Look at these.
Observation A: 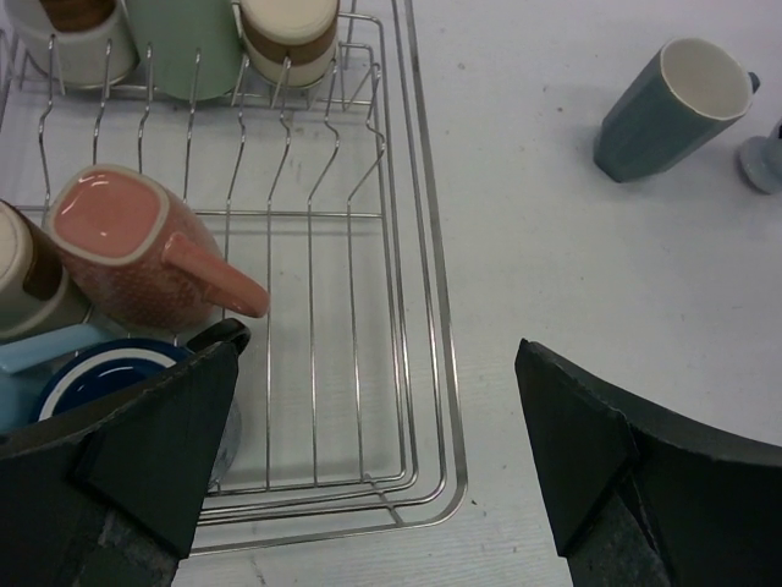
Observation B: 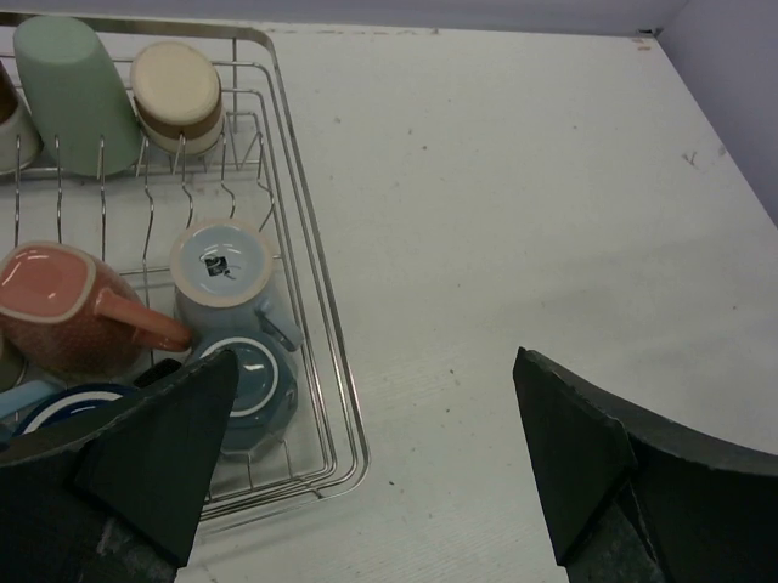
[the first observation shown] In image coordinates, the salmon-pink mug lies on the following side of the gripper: left.
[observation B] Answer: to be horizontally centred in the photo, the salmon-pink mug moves right.
